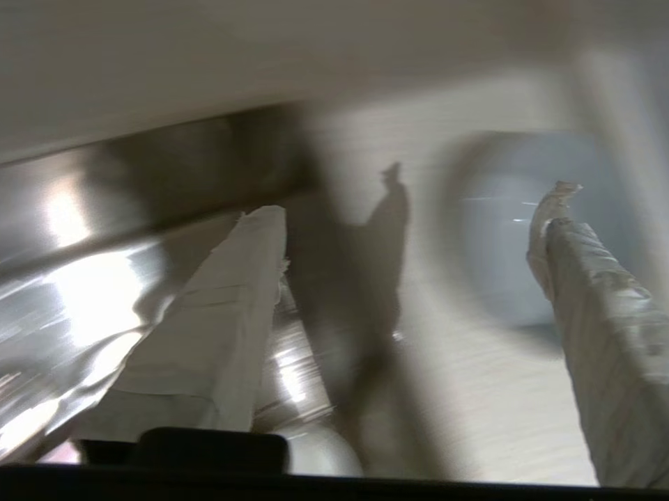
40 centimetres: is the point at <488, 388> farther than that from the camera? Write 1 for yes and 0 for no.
0
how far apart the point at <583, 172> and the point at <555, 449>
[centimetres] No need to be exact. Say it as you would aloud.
seventeen centimetres
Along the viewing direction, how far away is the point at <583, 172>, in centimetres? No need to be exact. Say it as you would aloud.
twenty-eight centimetres
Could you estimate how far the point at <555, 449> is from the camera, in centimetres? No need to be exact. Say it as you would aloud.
twenty-six centimetres
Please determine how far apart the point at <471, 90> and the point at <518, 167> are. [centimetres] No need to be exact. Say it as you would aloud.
six centimetres
